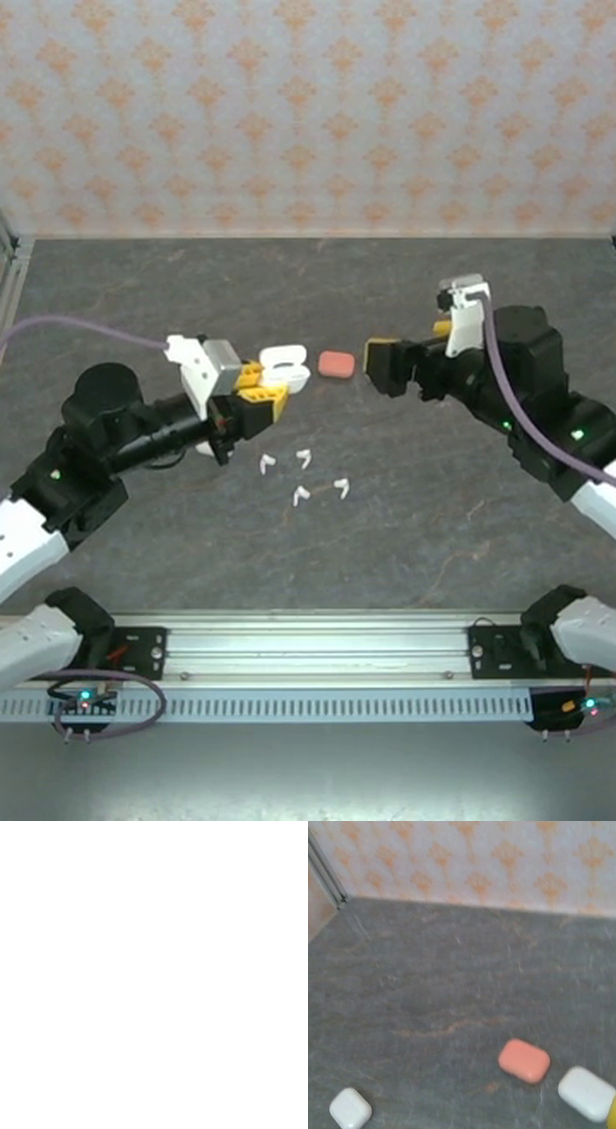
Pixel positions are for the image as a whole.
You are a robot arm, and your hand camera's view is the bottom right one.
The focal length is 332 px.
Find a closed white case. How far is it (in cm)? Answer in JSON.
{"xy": [587, 1093], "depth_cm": 36.0}
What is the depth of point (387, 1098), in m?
0.450
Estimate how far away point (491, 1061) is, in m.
0.441
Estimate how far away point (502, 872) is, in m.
0.617
